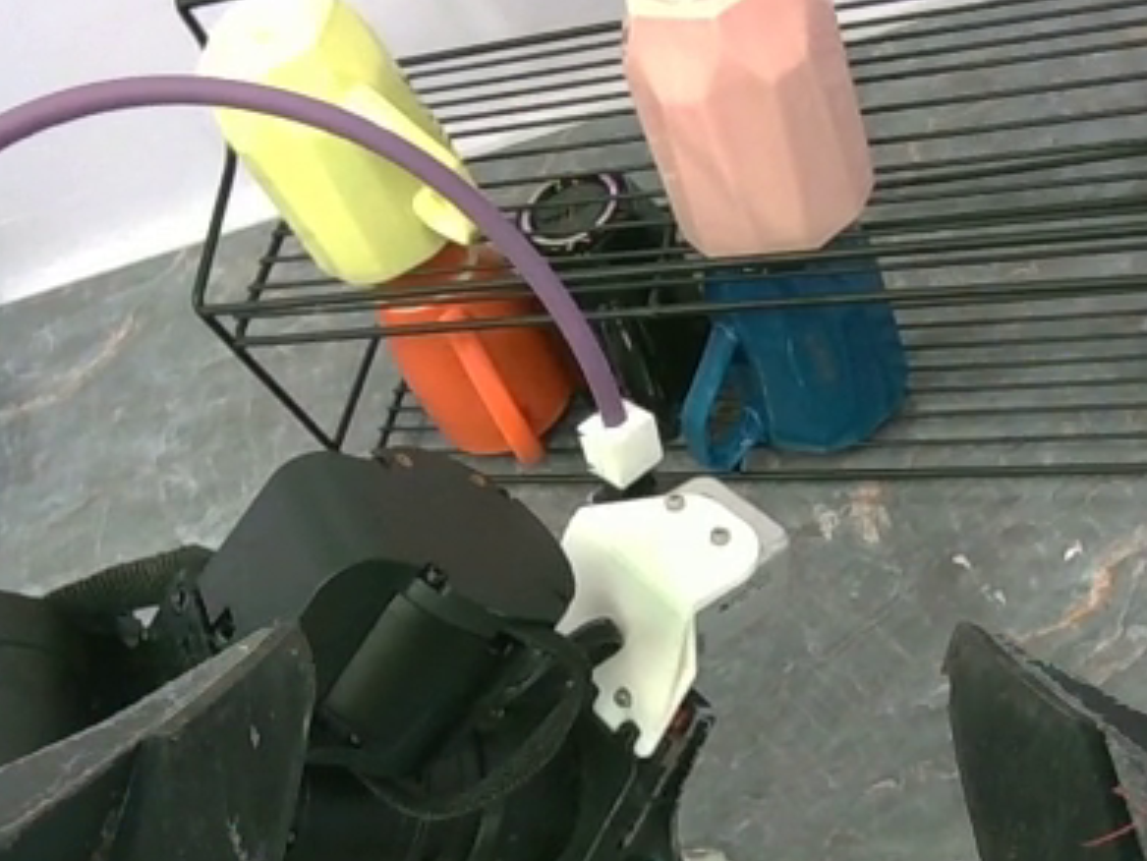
To avoid crossing, the arm entering from the image's left edge should take which object, the blue cup at (800, 375) or the orange cup at (476, 361)?
the orange cup
Suppose the orange cup at (476, 361) is to be moved into the blue cup at (800, 375)'s column of the photo. Is the needed shift toward the right?
yes
